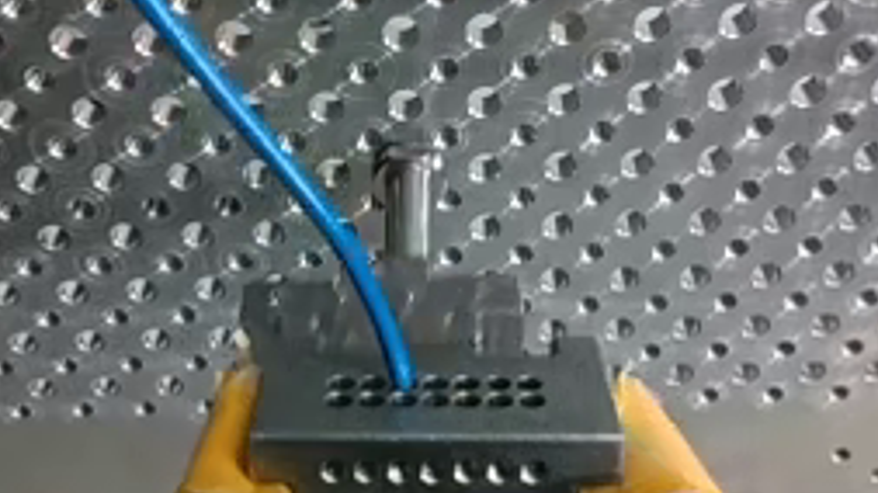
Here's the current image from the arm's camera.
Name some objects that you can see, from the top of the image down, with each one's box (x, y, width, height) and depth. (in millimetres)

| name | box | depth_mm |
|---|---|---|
| metal bolt | [632, 7, 38, 35] | 251 |
| metal bolt | [548, 10, 38, 35] | 251 |
| metal bolt | [382, 14, 38, 38] | 253 |
| metal bolt | [465, 14, 38, 35] | 252 |
| metal bolt | [298, 17, 39, 35] | 254 |
| metal bolt | [215, 21, 38, 35] | 255 |

